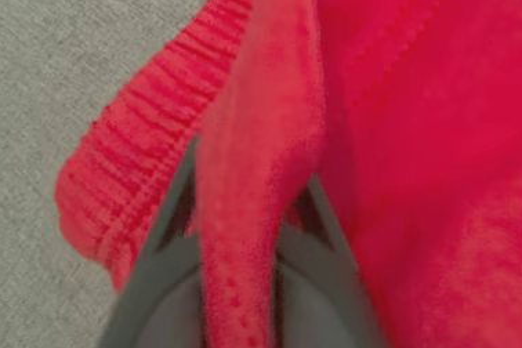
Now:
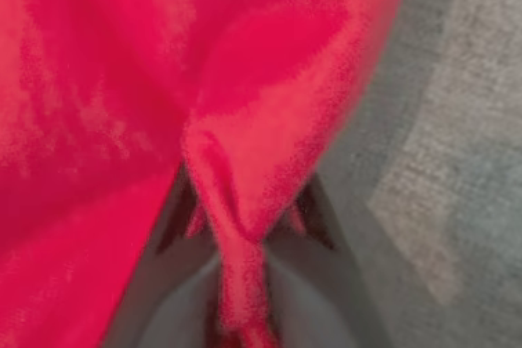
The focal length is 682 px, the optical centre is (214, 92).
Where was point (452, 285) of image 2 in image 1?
out of view
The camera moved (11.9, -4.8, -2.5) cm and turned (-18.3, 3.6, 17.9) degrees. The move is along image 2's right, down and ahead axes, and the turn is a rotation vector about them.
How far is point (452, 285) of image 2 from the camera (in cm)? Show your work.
Match in image 1: out of view, so can't triangulate
Depth ≈ 10.6 cm
